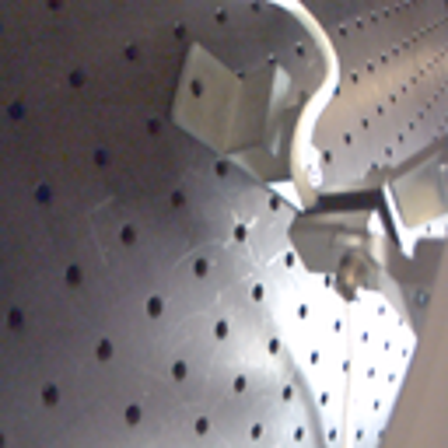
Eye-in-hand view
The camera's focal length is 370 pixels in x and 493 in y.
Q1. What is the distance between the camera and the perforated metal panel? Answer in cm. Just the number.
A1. 14.1

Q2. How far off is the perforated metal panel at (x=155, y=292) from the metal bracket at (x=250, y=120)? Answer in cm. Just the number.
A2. 6.3

